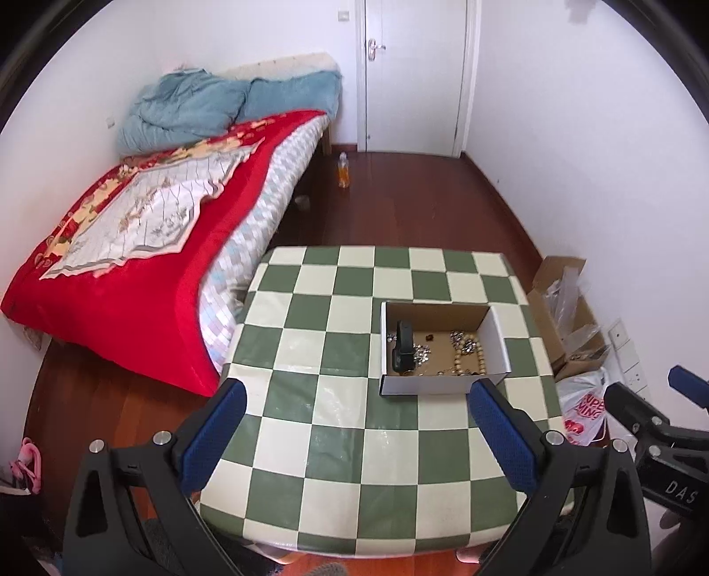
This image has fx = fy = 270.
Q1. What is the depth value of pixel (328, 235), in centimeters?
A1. 134.7 cm

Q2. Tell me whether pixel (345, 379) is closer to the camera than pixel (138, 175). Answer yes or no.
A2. yes

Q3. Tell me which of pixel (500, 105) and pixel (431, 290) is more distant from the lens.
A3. pixel (500, 105)

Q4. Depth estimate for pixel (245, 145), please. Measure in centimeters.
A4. 104.0 cm

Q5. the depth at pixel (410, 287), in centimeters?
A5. 51.4 cm

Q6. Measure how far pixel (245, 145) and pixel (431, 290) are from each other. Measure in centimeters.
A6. 110.1 cm

